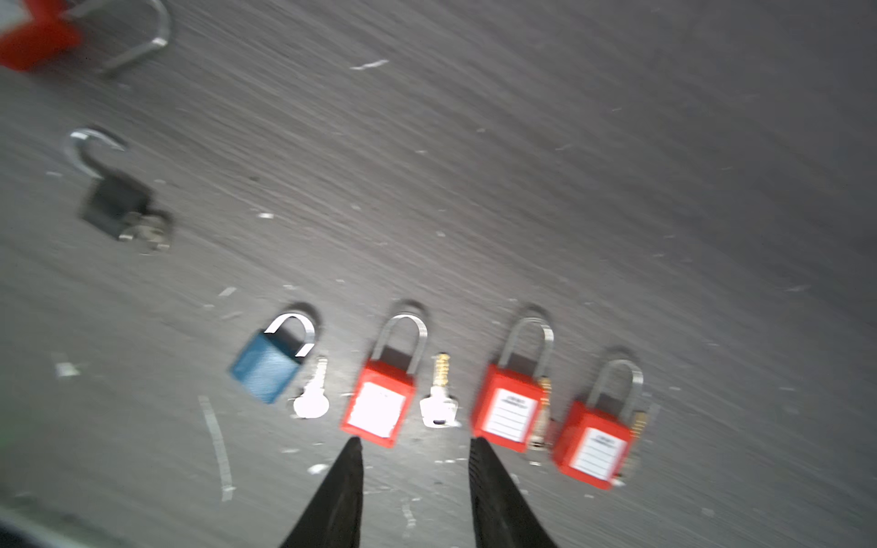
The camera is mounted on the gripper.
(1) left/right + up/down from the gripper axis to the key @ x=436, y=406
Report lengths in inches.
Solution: right 0.5 inches, then down 3.7 inches
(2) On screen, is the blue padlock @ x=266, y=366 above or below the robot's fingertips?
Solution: above
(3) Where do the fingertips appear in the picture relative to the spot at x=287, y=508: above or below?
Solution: above
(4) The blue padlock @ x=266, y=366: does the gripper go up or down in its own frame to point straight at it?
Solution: down
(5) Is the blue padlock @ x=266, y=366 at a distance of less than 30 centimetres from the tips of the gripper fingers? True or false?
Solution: true
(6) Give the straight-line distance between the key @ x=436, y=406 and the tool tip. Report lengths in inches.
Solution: approx. 5.5 inches
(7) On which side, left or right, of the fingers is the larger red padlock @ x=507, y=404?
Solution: right
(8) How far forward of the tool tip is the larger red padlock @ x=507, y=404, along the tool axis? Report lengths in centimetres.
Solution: approx. 8.8 centimetres
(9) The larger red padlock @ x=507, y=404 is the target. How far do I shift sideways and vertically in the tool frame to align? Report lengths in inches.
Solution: right 2.4 inches, then down 3.1 inches
